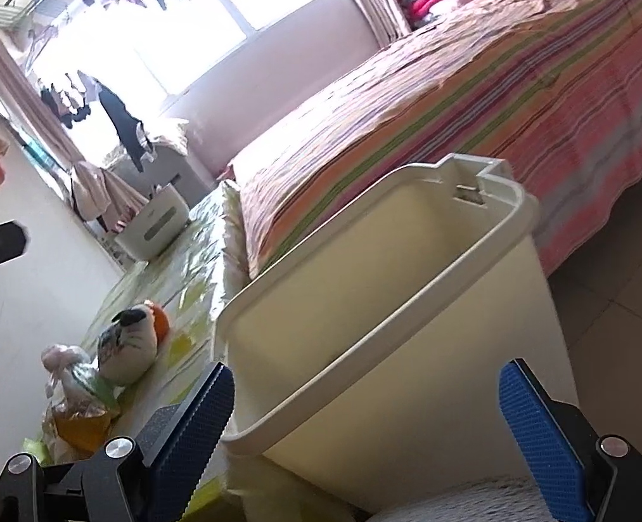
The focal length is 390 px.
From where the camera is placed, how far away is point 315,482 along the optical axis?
197mm

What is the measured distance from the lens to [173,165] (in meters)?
2.20

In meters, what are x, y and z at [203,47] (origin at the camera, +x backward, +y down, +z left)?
(-2.537, -1.589, 0.926)

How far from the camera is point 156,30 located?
2.38 m

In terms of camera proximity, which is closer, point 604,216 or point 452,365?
point 452,365

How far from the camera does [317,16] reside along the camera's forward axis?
103.31 inches

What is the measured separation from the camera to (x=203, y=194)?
2364 mm

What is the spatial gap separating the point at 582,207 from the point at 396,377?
561 millimetres

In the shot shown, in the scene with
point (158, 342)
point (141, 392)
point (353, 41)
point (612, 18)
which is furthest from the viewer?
point (353, 41)

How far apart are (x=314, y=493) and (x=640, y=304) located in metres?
0.61

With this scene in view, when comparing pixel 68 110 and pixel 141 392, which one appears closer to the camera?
pixel 141 392

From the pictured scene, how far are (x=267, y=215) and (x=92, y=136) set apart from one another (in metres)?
2.18

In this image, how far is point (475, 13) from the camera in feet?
3.56

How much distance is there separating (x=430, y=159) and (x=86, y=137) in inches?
89.82

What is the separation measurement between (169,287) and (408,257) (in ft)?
1.35

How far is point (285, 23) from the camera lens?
260.0cm

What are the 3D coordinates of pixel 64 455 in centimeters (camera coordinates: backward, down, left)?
(-27.2, 17.6, 24.5)

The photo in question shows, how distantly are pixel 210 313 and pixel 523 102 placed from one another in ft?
1.64

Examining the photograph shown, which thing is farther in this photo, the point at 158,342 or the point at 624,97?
the point at 624,97

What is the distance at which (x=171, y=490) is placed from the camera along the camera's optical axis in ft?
0.23

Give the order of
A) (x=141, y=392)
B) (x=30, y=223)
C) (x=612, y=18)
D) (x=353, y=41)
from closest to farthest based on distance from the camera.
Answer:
(x=141, y=392) < (x=612, y=18) < (x=30, y=223) < (x=353, y=41)

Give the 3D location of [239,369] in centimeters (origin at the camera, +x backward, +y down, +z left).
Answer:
(-27.0, 7.7, 6.0)

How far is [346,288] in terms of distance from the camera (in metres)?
0.32
